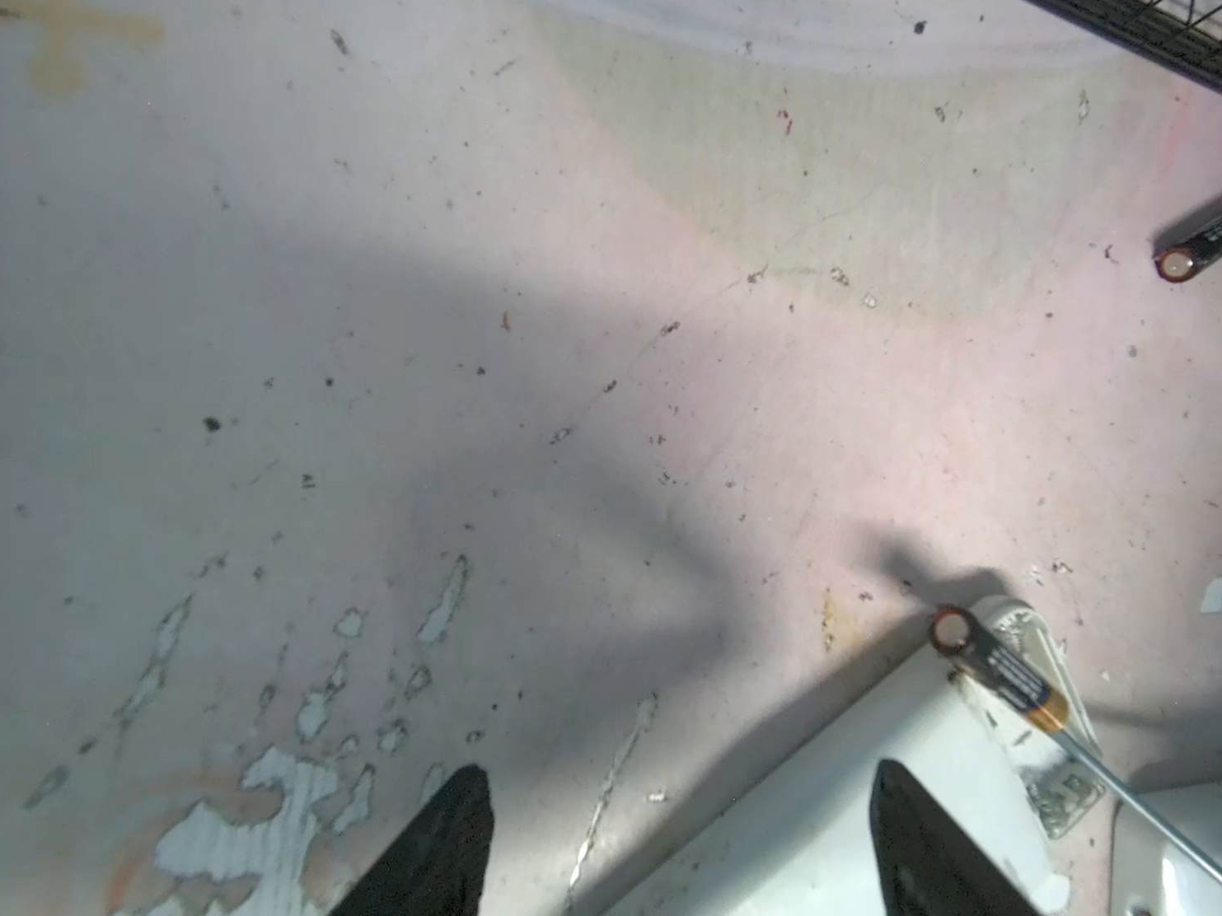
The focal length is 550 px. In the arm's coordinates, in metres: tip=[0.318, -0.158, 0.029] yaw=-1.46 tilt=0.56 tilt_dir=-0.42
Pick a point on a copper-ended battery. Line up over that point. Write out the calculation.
Copper-ended battery: pixel (1186, 259)
Going straight down, the gripper lands at: (635, 731)
Offset right in the picture ≈ 0.151 m
Offset up in the picture ≈ 0.105 m
Picture right, in the arm's axes = (cos(yaw), sin(yaw)) = (cos(-1.46), sin(-1.46)) = (0.111, -0.994)
Picture up, in the arm's axes = (-sin(yaw), cos(yaw)) = (0.994, 0.111)
Move = offset right · picture right + offset up · picture up = 0.151 · (0.111, -0.994) + 0.105 · (0.994, 0.111) = (0.121, -0.138) m
Goal = tip + move = (0.318, -0.158) + (0.121, -0.138) = (0.439, -0.296) m
Length of the move = √(0.121² + (-0.138)²) = 0.184 m
Lined up before the move (within 0.02 m)? 0.184 ≥ 0.02, so no
